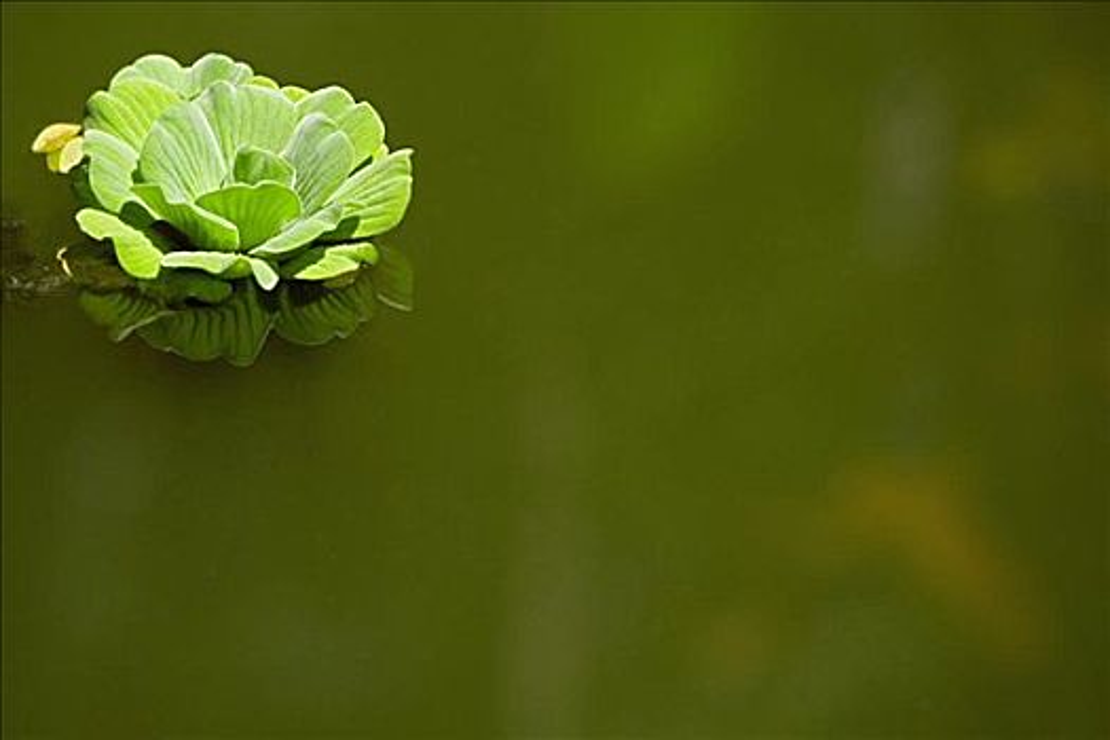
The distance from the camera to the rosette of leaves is 1.04 m.
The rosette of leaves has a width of 0.15 m.
